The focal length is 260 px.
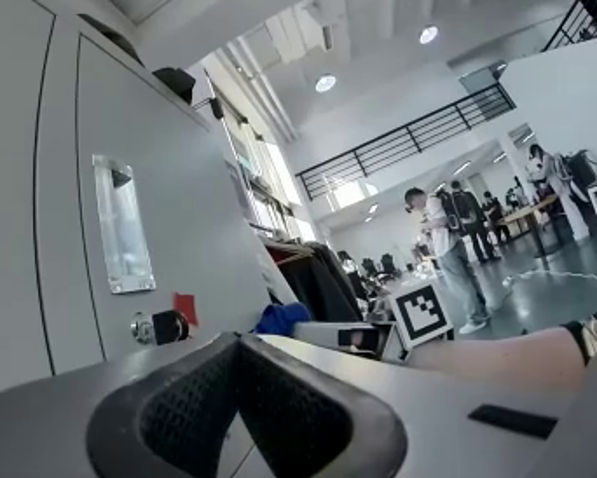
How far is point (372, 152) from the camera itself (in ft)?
20.441

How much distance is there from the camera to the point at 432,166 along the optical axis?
602.3 cm

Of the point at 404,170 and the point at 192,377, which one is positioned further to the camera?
the point at 404,170

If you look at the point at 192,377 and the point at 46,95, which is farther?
the point at 46,95

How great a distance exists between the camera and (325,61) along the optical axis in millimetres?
4871

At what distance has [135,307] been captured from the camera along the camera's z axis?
0.149 metres

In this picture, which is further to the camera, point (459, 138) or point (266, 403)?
point (459, 138)

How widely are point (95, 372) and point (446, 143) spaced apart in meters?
7.201

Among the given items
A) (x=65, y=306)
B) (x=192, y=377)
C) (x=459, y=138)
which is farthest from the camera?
(x=459, y=138)

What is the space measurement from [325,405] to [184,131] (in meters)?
0.350

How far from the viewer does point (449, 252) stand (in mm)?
2817

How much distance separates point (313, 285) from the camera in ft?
3.900

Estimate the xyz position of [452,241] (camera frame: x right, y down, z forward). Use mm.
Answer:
(1639, 51, 2732)

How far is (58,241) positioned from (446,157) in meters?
7.072

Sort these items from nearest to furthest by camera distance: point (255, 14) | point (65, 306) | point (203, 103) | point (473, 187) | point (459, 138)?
point (65, 306)
point (255, 14)
point (203, 103)
point (459, 138)
point (473, 187)

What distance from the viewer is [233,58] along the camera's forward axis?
3.559m

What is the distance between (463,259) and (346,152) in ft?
13.078

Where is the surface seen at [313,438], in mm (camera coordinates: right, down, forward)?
(7, 62, 74)

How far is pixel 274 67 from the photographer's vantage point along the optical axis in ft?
14.525

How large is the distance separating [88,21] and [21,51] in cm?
15.3

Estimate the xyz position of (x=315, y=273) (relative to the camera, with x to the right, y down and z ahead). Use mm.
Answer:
(76, 154, 1212)

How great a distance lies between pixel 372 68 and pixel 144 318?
708.1cm

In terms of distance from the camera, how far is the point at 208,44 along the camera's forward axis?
3.214ft
